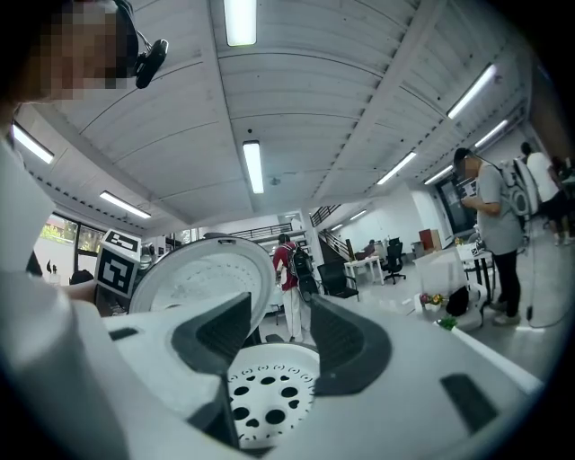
Q: Depth estimate for the surface at (283, 137), please. Use m. Number only.
A: 1.75
Q: Estimate depth: the surface at (313, 110). Use m. Number only.
A: 1.39
Q: How much distance separates the camera from the surface at (331, 202) (m)? Number only.
A: 3.97
Q: Guess how far the surface at (282, 134) is from the lens. Use m. Number only.
A: 1.70
Q: what depth is the surface at (189, 210) at
Use m. Number only.
A: 3.01
Q: How much distance separates the camera from the surface at (287, 105) (m)? Number only.
A: 1.29
